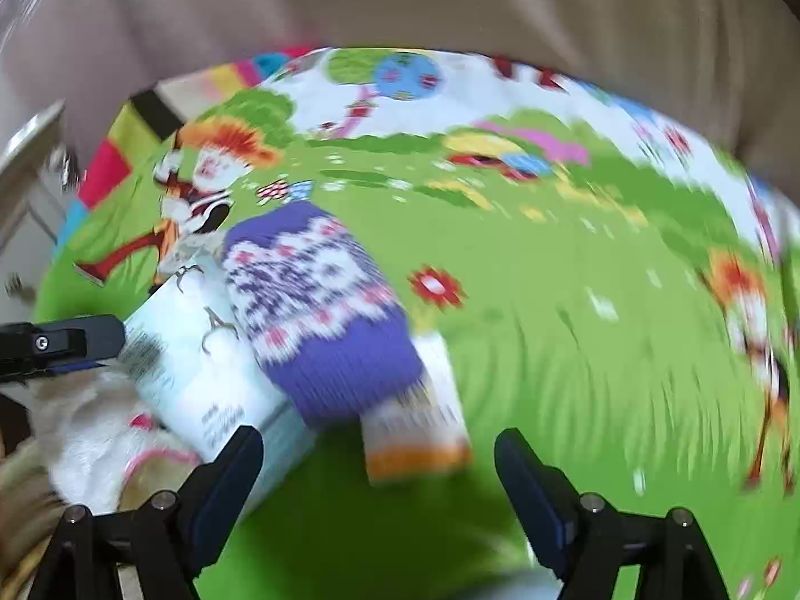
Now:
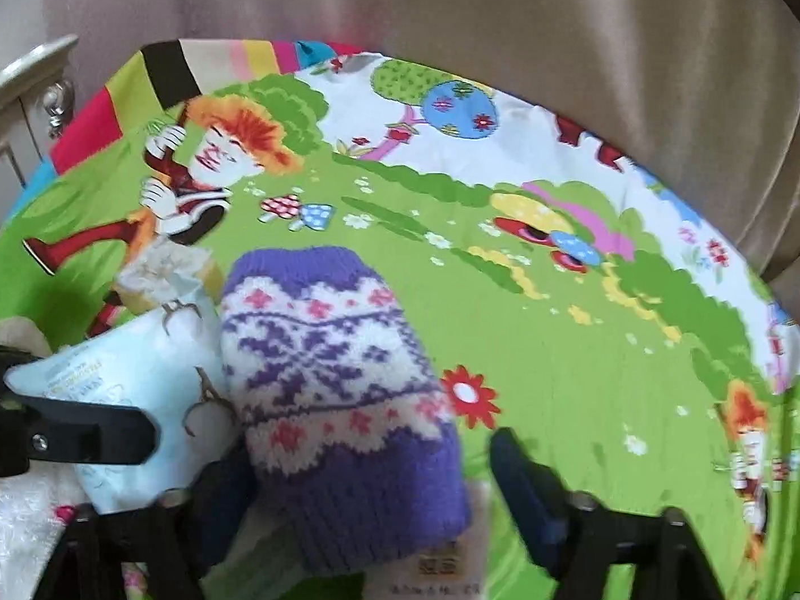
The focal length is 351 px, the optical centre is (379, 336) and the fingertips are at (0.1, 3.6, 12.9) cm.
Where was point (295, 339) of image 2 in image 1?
[272, 276]
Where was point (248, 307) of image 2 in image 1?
[238, 264]
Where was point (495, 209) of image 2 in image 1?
[449, 149]
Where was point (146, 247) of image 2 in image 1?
[174, 245]
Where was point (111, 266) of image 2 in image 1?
[149, 267]
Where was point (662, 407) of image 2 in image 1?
[632, 278]
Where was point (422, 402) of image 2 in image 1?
[368, 295]
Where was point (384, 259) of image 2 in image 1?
[354, 208]
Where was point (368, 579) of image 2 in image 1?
[363, 424]
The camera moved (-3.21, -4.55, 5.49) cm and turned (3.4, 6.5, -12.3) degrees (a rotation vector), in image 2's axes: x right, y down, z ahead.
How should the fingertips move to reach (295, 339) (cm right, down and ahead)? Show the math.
Same point in image 1: (272, 276)
Lens distortion: too large to triangulate
Depth by eye ≈ 11.6 cm
Right of the camera = (x - centre x) · depth / focal length = (295 - 379) · 11.6 / 351 = -2.8 cm
Down from the camera = (y - centre y) · depth / focal length = (339 - 336) · 11.6 / 351 = 0.1 cm
From the fingertips = (right, down, depth) - fingertips = (-2.8, 0.1, 11.6) - (0.1, 3.6, 12.9) = (-2.9, -3.5, -1.3) cm
Between the fingers? no
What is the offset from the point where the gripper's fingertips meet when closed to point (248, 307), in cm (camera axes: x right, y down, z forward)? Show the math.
Same point in image 1: (238, 264)
Lens distortion: too large to triangulate
Depth by eye ≈ 11.7 cm
Right of the camera ≈ -4.6 cm
Down from the camera ≈ -1.0 cm
From the fingertips = (right, down, depth) - fingertips = (-4.6, -1.0, 11.7) - (0.1, 3.6, 12.9) = (-4.7, -4.6, -1.2) cm
Between the fingers? no
